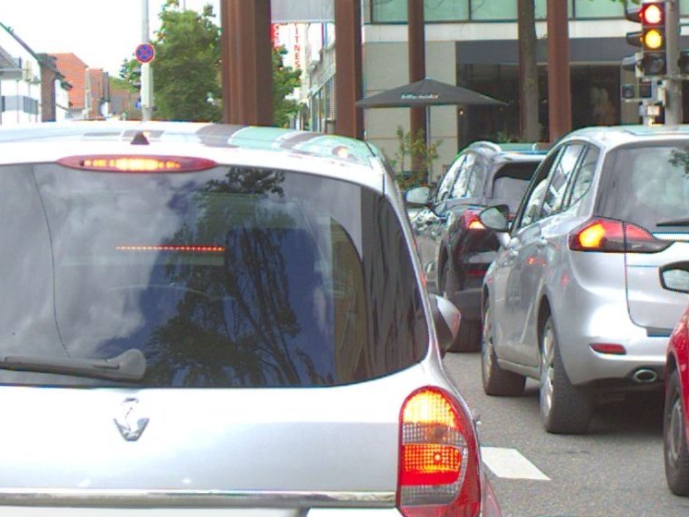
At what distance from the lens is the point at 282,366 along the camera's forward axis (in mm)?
6736

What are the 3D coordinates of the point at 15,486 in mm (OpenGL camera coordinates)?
(-695, -478, -6655)

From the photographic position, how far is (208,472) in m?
6.87

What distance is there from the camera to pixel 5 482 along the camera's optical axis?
22.0ft

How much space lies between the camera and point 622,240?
16431 millimetres

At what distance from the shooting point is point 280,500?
6.70 m

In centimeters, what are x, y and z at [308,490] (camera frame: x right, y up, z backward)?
(-8, -49, -671)

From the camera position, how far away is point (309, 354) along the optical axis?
6.69m

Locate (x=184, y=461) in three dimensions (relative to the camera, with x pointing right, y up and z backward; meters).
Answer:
(-0.35, -0.44, -6.88)

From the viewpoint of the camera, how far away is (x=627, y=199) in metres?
16.5

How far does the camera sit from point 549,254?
62.2 feet

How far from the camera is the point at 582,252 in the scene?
17.1 metres
